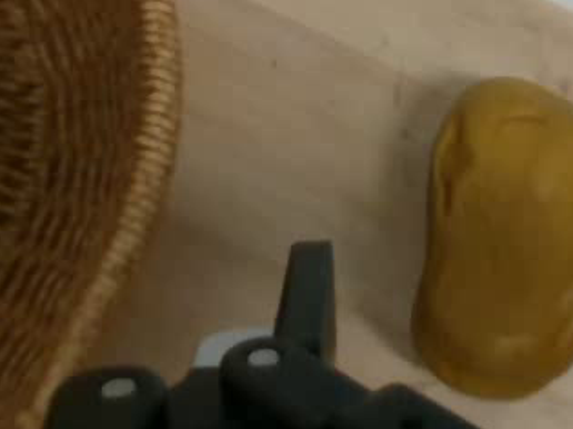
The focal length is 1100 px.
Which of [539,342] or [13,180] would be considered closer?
[539,342]

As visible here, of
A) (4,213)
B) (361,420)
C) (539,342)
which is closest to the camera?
(361,420)

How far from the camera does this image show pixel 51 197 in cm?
33.4

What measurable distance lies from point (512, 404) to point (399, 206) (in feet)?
0.23

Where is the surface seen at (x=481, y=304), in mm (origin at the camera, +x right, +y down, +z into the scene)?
(52, 24, 293)

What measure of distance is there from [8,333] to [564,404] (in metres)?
0.17

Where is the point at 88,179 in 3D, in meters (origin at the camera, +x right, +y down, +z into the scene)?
(-0.058, -0.011, 0.332)

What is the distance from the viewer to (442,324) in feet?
0.97

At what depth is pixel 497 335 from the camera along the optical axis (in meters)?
0.29

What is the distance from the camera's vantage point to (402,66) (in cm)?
35.4

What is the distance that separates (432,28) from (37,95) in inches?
4.95

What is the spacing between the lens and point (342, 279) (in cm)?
34.1

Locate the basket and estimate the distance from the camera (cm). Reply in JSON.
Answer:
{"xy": [10, 255], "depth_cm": 33.2}

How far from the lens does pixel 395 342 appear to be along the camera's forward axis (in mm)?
338

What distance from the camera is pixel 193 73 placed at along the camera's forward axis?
13.85 inches

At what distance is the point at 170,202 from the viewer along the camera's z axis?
345 mm

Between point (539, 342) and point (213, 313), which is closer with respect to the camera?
point (539, 342)
